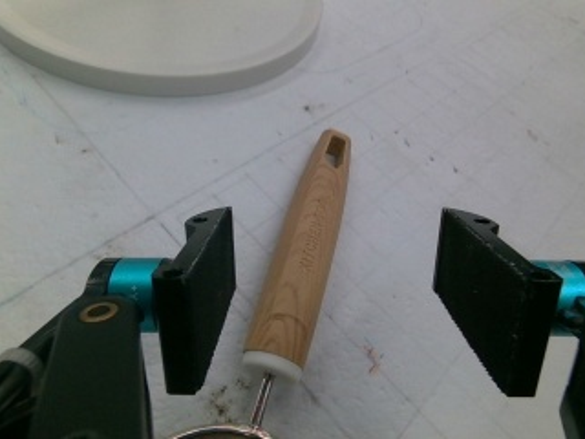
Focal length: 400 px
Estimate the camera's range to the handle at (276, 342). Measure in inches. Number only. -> 5.1
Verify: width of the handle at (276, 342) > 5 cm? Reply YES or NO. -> NO
